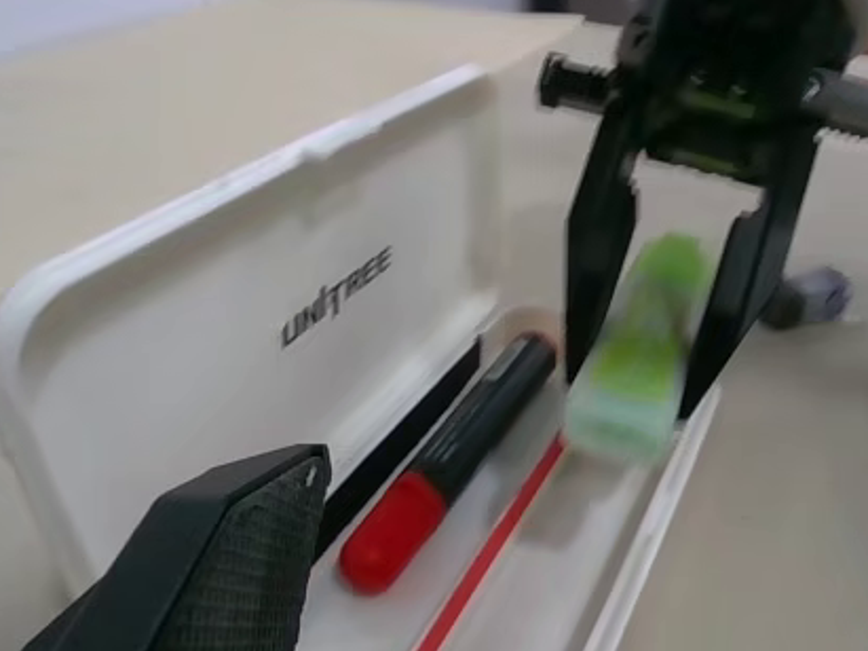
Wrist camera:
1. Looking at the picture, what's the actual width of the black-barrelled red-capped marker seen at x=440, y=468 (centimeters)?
approx. 1.7 centimeters
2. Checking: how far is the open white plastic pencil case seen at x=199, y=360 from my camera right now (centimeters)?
approx. 18.2 centimeters
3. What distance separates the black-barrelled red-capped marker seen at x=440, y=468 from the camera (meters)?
approx. 0.240 meters
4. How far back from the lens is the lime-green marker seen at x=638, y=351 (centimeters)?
approx. 22.7 centimeters
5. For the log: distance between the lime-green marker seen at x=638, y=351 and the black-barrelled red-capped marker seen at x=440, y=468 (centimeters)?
approx. 6.5 centimeters
